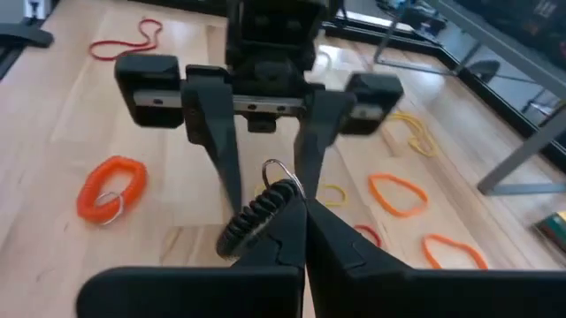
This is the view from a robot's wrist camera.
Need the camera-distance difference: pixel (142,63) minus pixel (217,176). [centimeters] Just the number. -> -9.5
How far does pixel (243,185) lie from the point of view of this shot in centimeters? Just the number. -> 26.1
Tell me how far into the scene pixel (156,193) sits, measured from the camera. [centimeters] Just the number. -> 23.1
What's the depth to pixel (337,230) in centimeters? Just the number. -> 7.7
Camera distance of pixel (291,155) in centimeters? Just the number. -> 30.3
